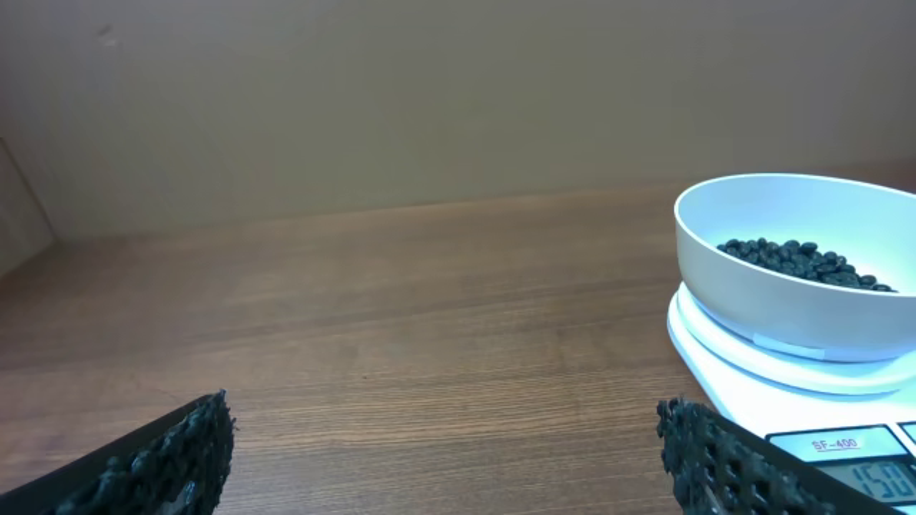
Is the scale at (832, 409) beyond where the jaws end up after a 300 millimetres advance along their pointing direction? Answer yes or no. no
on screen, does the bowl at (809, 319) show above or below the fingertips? above
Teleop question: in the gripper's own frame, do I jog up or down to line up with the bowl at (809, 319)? down
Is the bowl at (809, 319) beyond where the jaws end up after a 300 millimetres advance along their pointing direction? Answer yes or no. no
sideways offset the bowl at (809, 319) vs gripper right 7.3 inches
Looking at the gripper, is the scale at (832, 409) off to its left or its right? right
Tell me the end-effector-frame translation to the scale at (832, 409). right 8.3 inches, down 4.6 inches, forward 4.9 inches
